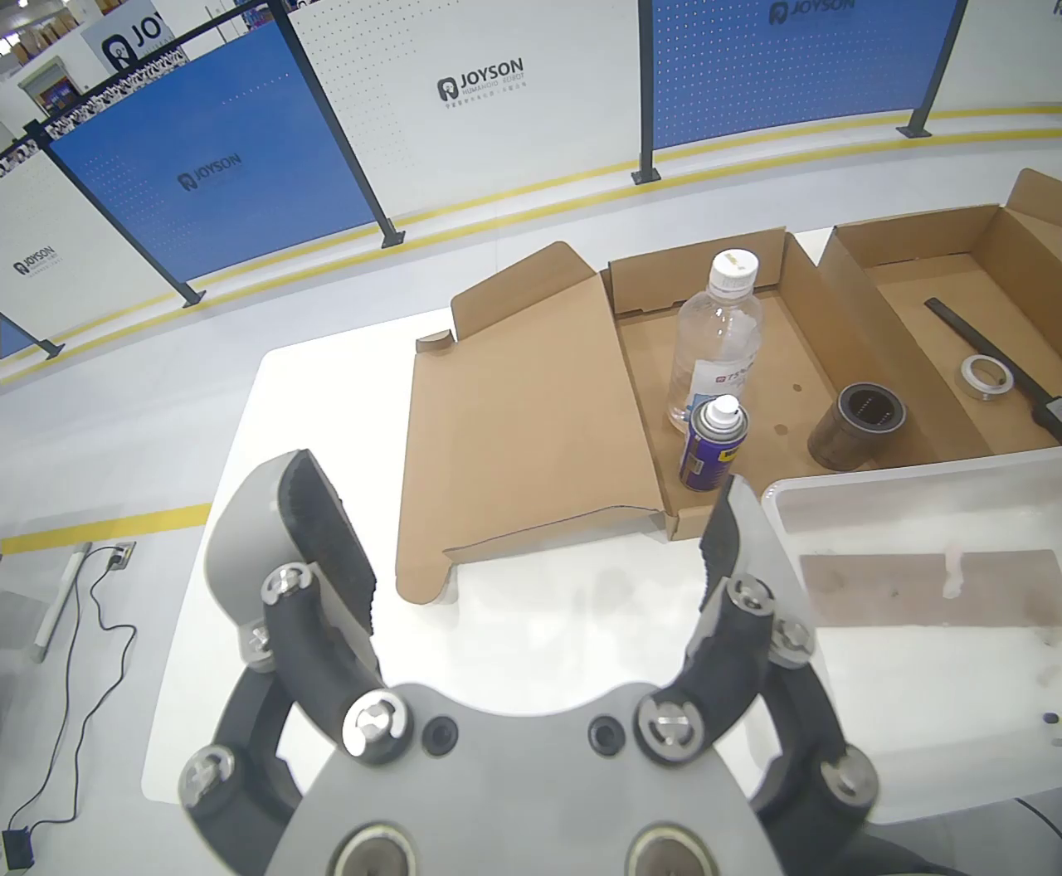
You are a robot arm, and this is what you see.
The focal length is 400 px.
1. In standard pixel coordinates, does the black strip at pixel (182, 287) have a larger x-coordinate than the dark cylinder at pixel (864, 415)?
No.
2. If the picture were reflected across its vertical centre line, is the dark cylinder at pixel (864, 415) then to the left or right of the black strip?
Left.
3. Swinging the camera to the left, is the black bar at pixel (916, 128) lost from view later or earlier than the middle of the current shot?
Earlier.
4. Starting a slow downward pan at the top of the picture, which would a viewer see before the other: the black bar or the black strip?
The black bar.
